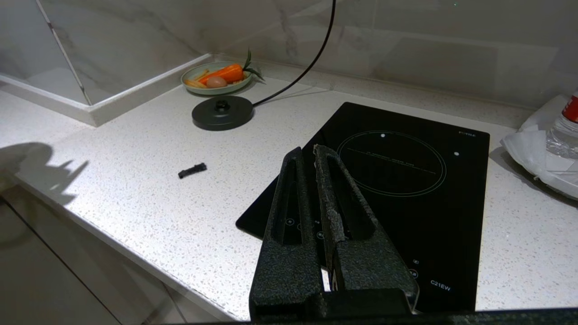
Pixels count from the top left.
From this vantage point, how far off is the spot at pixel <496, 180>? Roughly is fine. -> 0.47 meters
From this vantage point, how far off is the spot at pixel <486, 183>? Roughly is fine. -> 0.47 meters
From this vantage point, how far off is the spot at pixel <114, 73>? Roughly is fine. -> 0.67 meters
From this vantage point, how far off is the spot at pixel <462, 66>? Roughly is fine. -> 0.59 meters
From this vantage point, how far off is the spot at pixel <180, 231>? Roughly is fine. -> 0.42 meters
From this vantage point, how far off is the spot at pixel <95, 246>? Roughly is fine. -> 0.52 meters
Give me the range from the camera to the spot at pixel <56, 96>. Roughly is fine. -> 0.69 meters
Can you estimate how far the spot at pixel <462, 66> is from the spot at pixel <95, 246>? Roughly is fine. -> 0.78 meters
